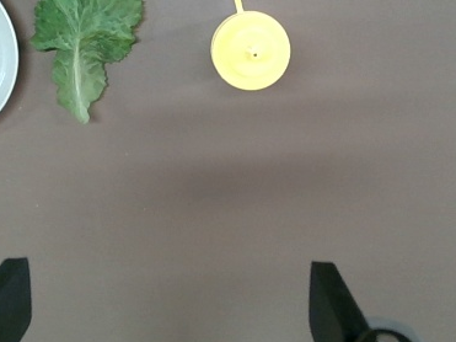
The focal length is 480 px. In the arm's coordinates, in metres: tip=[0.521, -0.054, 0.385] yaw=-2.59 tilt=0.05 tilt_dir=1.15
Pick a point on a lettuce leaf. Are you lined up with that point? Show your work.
Lettuce leaf: pixel (89, 12)
Going straight down, the gripper lands at: (207, 103)
Gap right in the picture ≈ -0.128 m
Gap up in the picture ≈ 0.103 m
Picture right, in the arm's axes = (cos(yaw), sin(yaw)) = (cos(-2.59), sin(-2.59)) = (-0.852, -0.524)
Picture up, in the arm's axes = (-sin(yaw), cos(yaw)) = (0.524, -0.852)
Move = gap right × picture right + gap up × picture up = -0.128 × (-0.852, -0.524) + 0.103 × (0.524, -0.852) = (0.163, -0.021) m
Goal = tip + move = (0.521, -0.054) + (0.163, -0.021) = (0.684, -0.075) m
Distance to move = √(0.163² + (-0.021)²) = 0.164 m
Lined up (within 0.02 m)? 0.164 ≥ 0.02, so no
